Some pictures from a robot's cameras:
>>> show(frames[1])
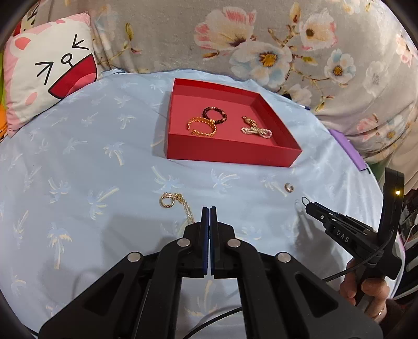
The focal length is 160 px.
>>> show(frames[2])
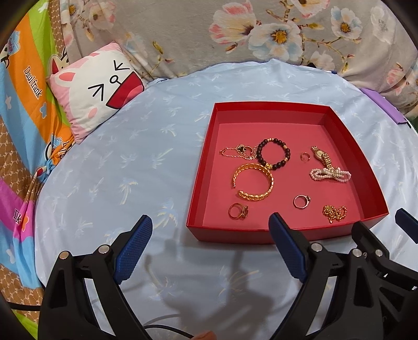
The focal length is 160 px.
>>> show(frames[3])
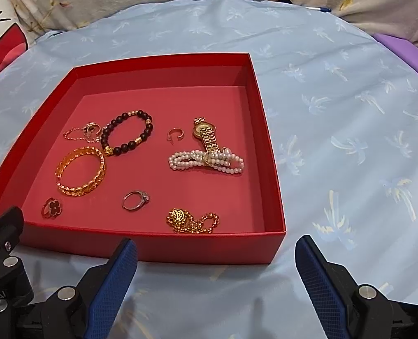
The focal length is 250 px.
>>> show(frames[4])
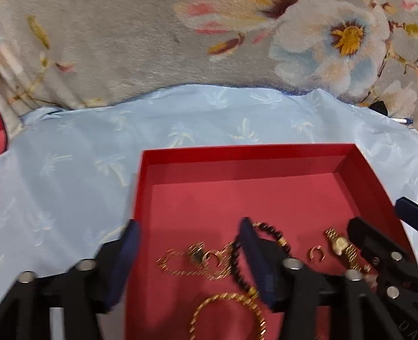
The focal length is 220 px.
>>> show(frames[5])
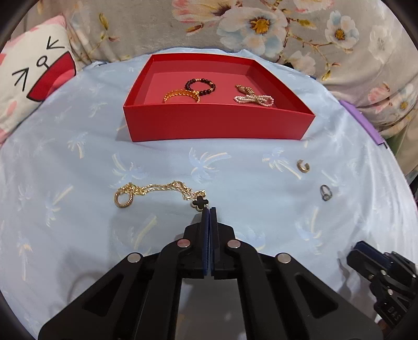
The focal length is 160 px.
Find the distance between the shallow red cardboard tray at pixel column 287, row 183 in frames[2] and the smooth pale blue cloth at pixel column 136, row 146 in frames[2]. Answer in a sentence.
The smooth pale blue cloth at pixel column 136, row 146 in frames[2] lies at a distance from the shallow red cardboard tray at pixel column 287, row 183 in frames[2] of about 30.7 centimeters.
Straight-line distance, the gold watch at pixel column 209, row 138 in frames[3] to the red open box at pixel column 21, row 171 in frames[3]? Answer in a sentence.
A straight line from the gold watch at pixel column 209, row 138 in frames[3] to the red open box at pixel column 21, row 171 in frames[3] would be 19.9 centimeters long.
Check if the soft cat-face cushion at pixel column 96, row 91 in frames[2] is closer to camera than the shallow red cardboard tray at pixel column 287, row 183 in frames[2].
No.
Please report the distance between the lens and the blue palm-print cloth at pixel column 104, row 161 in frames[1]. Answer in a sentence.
The depth of the blue palm-print cloth at pixel column 104, row 161 in frames[1] is 20.4 centimeters.
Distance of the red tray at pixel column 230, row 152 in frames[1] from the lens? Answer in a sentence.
The camera is separated from the red tray at pixel column 230, row 152 in frames[1] by 24.7 centimeters.
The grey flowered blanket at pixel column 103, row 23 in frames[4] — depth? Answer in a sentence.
The camera is separated from the grey flowered blanket at pixel column 103, row 23 in frames[4] by 22.7 centimeters.
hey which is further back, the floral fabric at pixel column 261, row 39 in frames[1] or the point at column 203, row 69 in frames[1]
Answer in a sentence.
Depth comparison of the floral fabric at pixel column 261, row 39 in frames[1] and the point at column 203, row 69 in frames[1]: the farther is the point at column 203, row 69 in frames[1].
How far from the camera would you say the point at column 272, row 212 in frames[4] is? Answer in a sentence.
Relative to the camera, the point at column 272, row 212 in frames[4] sits at a depth of 21.1 centimeters.
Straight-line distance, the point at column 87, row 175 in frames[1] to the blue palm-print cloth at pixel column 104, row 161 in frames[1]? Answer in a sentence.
The Euclidean distance from the point at column 87, row 175 in frames[1] to the blue palm-print cloth at pixel column 104, row 161 in frames[1] measures 3.5 centimeters.
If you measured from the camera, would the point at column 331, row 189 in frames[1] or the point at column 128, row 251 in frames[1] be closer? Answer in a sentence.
Of the point at column 331, row 189 in frames[1] and the point at column 128, row 251 in frames[1], the one in front from the camera's view is the point at column 128, row 251 in frames[1].
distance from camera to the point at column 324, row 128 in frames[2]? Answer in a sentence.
The depth of the point at column 324, row 128 in frames[2] is 27.1 centimeters.
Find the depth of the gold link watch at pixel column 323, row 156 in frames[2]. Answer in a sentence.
The gold link watch at pixel column 323, row 156 in frames[2] appears at a camera distance of 21.3 centimeters.
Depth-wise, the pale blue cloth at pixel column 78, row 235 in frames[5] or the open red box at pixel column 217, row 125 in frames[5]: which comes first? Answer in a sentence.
From the camera's viewpoint, the closer of the pale blue cloth at pixel column 78, row 235 in frames[5] and the open red box at pixel column 217, row 125 in frames[5] is the pale blue cloth.
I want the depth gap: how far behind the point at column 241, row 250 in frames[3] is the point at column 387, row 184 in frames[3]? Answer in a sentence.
Relative to the point at column 241, row 250 in frames[3], the point at column 387, row 184 in frames[3] is further back by 5.8 centimeters.
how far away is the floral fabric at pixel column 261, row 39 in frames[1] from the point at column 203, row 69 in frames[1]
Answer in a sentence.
Taking depth into account, the point at column 203, row 69 in frames[1] and the floral fabric at pixel column 261, row 39 in frames[1] are 23.2 centimeters apart.
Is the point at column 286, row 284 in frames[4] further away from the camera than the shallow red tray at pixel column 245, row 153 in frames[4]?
No.
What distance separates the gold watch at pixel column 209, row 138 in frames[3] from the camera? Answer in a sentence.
The scene depth at the gold watch at pixel column 209, row 138 in frames[3] is 24.9 centimeters.
